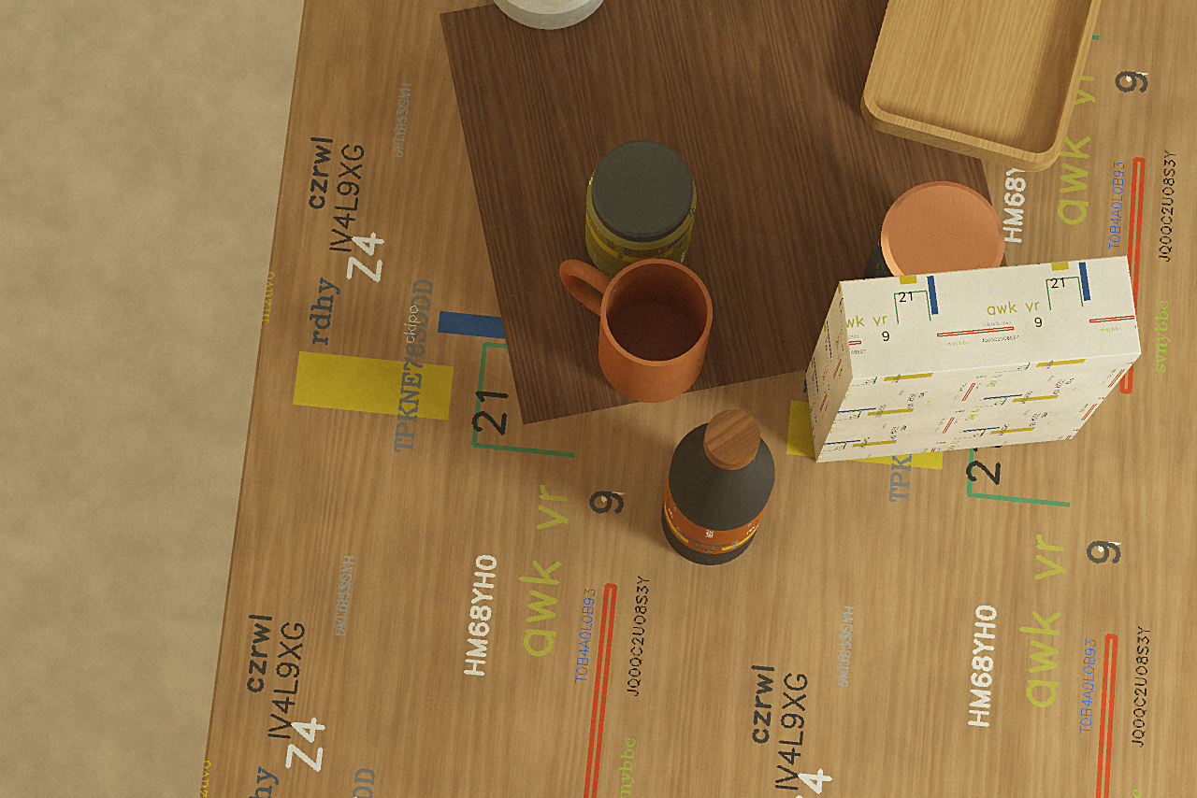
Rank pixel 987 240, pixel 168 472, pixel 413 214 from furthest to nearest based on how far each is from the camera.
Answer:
pixel 168 472 → pixel 413 214 → pixel 987 240

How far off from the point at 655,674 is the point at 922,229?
31.6 centimetres

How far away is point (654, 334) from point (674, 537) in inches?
5.46

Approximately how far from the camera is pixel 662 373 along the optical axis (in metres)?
1.712

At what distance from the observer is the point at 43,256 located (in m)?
2.667

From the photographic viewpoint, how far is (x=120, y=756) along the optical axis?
8.401 feet

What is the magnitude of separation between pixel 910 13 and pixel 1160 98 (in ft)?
0.557

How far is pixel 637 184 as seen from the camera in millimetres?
1708

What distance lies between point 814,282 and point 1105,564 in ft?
0.829

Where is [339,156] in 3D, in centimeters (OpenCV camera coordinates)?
(-16.5, -15.5, 182.1)

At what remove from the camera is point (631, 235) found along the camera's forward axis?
5.587 feet

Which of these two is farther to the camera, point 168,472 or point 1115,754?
point 168,472

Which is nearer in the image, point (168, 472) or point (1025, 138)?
point (1025, 138)

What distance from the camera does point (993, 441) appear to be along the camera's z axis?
176.9 cm

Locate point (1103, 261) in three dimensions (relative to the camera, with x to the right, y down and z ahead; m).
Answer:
(0.280, -0.076, 1.586)

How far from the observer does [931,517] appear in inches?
69.81

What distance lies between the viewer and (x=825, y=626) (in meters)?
1.756
